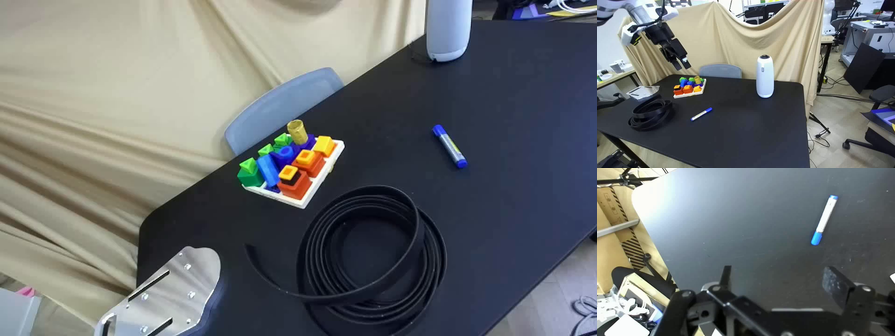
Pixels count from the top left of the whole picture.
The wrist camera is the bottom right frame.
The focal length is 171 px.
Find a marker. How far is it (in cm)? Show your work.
Position in the image: (825, 218)
Endpoints: (813, 245), (834, 195)
Apparent size = √((834 - 813)² + (245 - 195)²) = 54 px
Real size ≈ 13.3 cm
Depth = focal length · real size / apparent size = 171 · 13.3 / 54 = 42.1 cm
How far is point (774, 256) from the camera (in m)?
0.528
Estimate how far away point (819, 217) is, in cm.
44.4
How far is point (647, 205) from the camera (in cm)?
55.4
